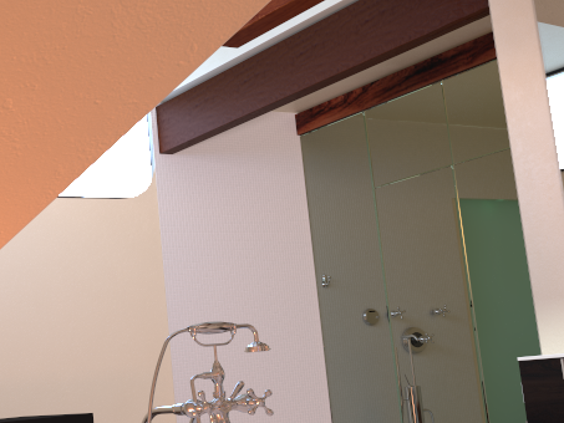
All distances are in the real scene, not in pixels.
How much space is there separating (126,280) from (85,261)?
0.87ft

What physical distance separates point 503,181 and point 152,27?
431cm

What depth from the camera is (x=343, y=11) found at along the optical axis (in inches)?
199

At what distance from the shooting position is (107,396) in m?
6.02

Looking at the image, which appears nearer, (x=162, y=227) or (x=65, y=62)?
(x=65, y=62)

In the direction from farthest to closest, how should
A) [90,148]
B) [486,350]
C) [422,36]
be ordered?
1. [486,350]
2. [422,36]
3. [90,148]

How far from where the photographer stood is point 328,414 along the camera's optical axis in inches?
268

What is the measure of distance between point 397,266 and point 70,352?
1882 millimetres

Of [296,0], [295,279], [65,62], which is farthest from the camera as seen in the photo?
[295,279]

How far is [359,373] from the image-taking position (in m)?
6.57

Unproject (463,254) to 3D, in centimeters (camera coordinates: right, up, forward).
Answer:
(96, -23, 584)

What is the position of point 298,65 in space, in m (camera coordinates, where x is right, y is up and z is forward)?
(0.08, 0.71, 5.34)

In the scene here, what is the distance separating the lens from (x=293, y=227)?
22.7 ft

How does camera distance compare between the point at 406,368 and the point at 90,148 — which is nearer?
the point at 90,148

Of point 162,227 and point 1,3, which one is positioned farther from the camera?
point 162,227

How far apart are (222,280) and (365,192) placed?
998mm

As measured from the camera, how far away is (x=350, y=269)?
6642 millimetres

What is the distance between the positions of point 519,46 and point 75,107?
2.86m

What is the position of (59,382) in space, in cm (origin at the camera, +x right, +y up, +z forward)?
(-118, -91, 588)

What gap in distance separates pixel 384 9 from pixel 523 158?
109 cm

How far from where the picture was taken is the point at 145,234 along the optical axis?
633 cm

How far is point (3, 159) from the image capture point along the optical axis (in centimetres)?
160

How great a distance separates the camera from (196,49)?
61.6 inches
